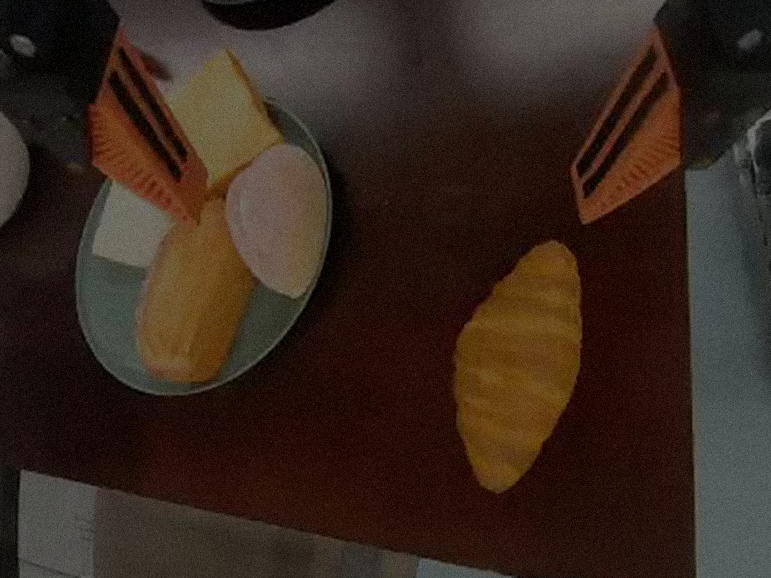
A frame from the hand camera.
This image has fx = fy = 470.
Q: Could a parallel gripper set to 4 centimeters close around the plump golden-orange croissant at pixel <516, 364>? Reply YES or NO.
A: NO
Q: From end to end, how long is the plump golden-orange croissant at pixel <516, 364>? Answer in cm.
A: Roughly 12.5 centimeters.
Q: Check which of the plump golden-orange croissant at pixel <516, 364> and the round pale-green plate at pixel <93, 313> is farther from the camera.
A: I'd go with the round pale-green plate.
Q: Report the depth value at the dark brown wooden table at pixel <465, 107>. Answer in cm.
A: About 34.2 centimeters.
